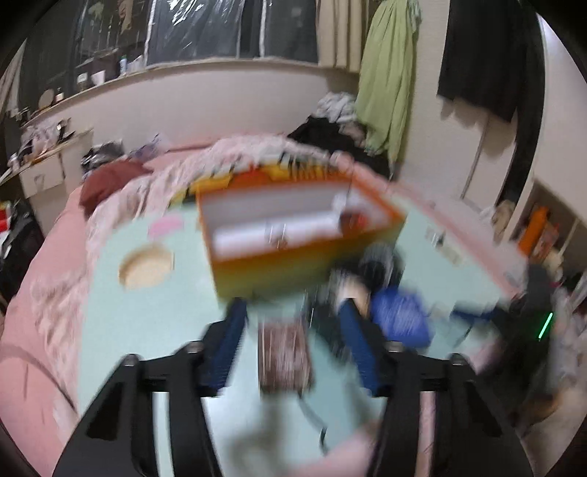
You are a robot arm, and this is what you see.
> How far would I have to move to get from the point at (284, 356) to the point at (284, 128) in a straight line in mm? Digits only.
1476
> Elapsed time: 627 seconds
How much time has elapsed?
The elapsed time is 627 seconds.
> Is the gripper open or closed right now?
The gripper is open, with a wide gap between its two black fingers.
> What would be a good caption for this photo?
A black gripper reaches over a cluttered pale green tabletop.
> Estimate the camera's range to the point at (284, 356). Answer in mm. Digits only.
157
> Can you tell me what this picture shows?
A blurry view past a black gripper shows a pale green surface with an open box, a small brown item and some dark and blue items on it, in a cluttered room with pink fabric and hanging clothes.
